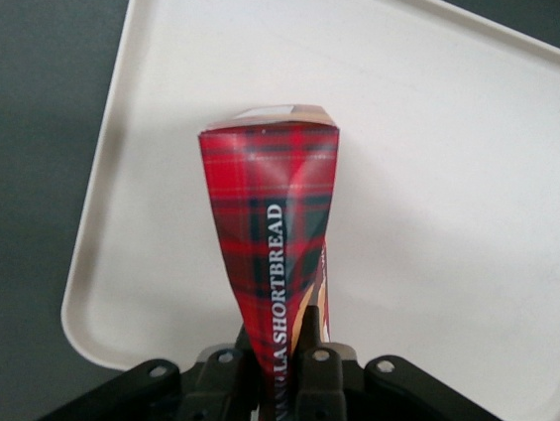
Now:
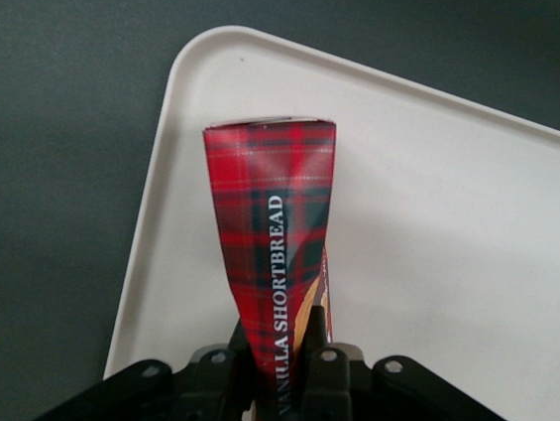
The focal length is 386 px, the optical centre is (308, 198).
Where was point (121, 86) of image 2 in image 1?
out of view
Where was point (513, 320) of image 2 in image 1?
[486, 242]
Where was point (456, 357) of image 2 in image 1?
[425, 276]
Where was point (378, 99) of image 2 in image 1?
[352, 1]
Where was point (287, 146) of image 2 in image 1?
moved
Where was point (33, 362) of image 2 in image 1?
[8, 246]
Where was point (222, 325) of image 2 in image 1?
[190, 223]
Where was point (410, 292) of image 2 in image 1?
[380, 204]
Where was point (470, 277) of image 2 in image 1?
[442, 194]
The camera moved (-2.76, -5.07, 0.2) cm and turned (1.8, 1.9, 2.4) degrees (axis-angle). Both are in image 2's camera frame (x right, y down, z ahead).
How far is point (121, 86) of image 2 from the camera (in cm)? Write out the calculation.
Same point in image 1: out of view, so can't triangulate
Depth ≈ 20.3 cm
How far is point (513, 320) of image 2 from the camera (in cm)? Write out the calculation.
Same point in image 1: (486, 242)
Lens distortion: small
Without the rotation = (486, 242) rotated by (-1.8, -1.9, -2.4) degrees = (473, 246)
Parallax in y = 246 - 320 = -74 px
Pixels from centre = 246 - 198 = 48 px
Depth = (focal length × move down - pixels from centre × move ahead) / parallax = (386 × (-5.07) - 48 × 0.2) / (-74) = (-1957.02 - 9.6) / (-74) = -1966.62 / (-74) = 26.6 cm
